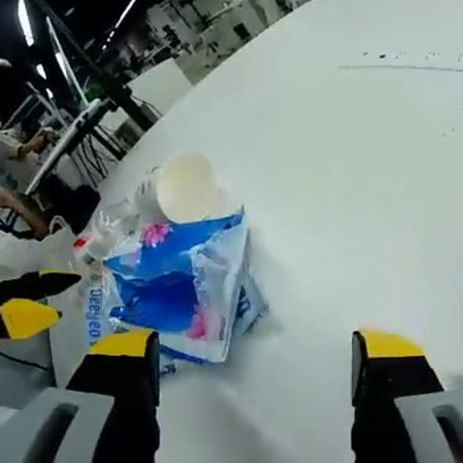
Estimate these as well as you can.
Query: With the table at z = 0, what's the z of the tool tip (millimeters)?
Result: I'd estimate 38 millimeters.
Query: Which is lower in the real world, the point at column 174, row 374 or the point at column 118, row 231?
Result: The point at column 174, row 374 is lower.
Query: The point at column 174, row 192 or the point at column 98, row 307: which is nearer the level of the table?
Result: It's the point at column 98, row 307.
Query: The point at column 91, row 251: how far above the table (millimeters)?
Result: It's 42 millimeters up.
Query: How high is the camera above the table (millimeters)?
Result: It's 155 millimeters up.
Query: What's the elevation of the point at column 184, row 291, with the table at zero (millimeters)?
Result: Its height is 32 millimeters.
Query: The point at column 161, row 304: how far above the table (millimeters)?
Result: It's 26 millimeters up.
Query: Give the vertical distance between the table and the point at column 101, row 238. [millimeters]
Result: It's 42 millimeters up.
